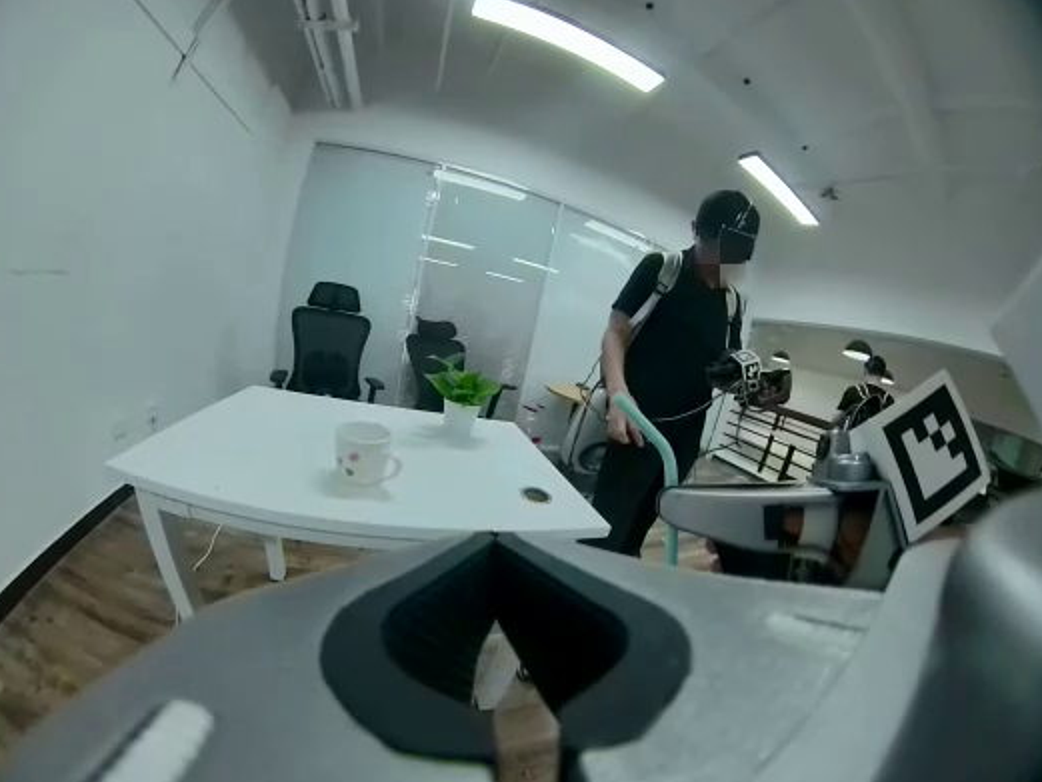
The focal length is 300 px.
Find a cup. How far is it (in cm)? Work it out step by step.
Location: (363, 445)
Edges: (337, 453), (391, 453)
Span in pixels = 391 - 337 = 54 px
True span ≈ 9.0 cm
Depth = focal length * true span / span in pixels = 300 * 9.0 / 54 = 50.0 cm
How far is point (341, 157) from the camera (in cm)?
197.1
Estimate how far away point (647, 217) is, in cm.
258.8
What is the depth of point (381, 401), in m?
2.464
